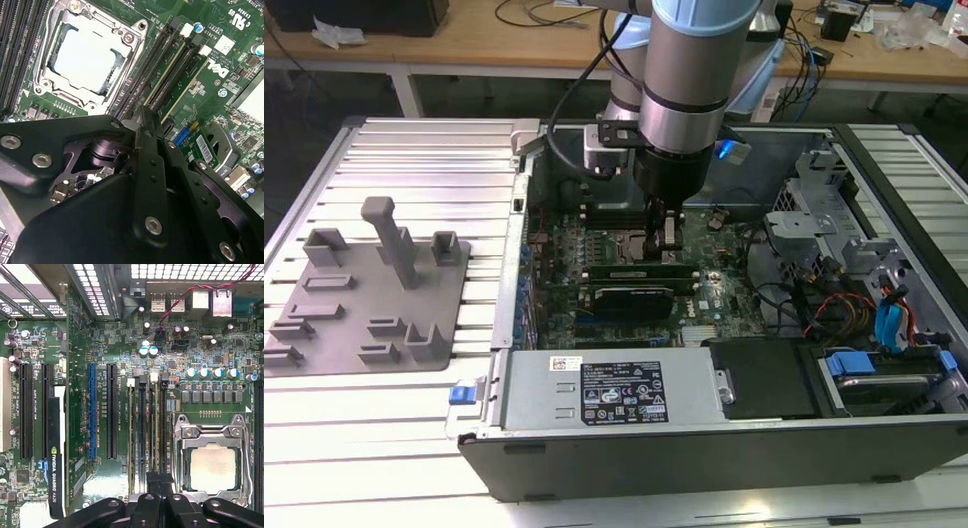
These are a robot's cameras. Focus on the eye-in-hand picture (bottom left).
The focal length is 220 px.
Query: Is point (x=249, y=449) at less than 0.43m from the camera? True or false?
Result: True.
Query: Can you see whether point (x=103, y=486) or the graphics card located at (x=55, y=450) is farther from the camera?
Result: Point (x=103, y=486).
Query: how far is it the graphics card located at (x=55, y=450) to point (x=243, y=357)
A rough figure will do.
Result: Approx. 0.19m.
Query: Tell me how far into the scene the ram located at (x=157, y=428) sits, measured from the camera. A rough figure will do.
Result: Approx. 0.21m.
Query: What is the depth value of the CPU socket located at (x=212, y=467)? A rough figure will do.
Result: Approx. 0.20m.
